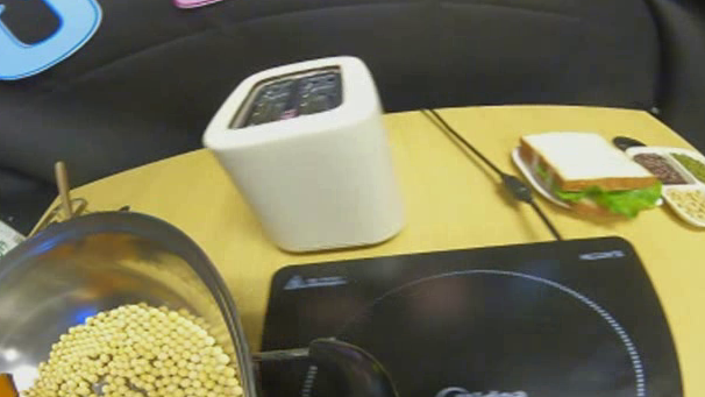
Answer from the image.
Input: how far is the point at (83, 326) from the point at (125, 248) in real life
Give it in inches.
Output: ~3.5 inches
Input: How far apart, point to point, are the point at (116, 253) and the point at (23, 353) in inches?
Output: ~5.4 inches
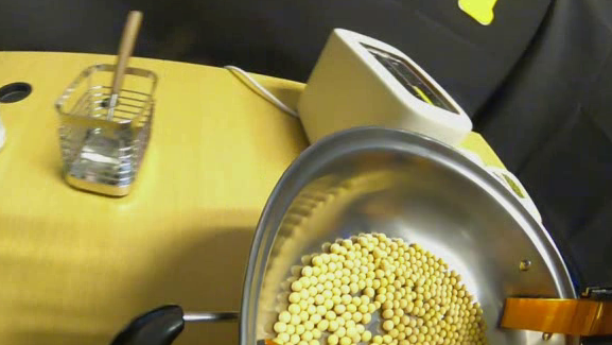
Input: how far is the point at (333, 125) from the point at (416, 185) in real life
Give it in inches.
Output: ~7.7 inches
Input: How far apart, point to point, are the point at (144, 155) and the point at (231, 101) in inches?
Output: ~8.1 inches
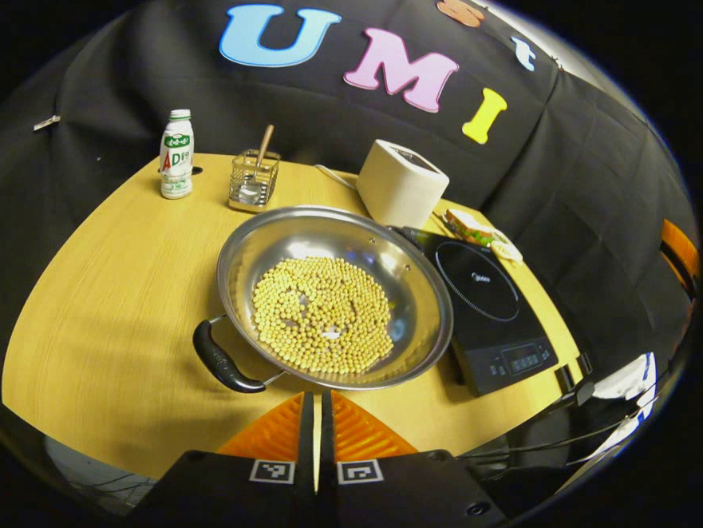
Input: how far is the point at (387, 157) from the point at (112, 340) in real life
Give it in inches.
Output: ~23.3 inches
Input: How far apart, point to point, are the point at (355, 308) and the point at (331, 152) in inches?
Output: ~27.0 inches
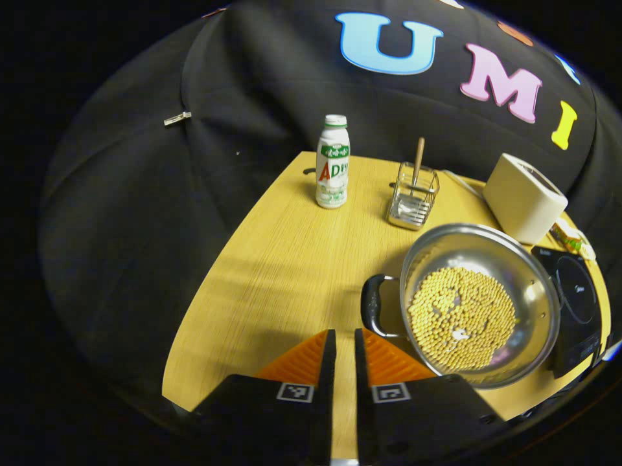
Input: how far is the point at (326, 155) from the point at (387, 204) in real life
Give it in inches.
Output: ~7.2 inches
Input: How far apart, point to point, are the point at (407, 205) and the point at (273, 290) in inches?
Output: ~10.7 inches
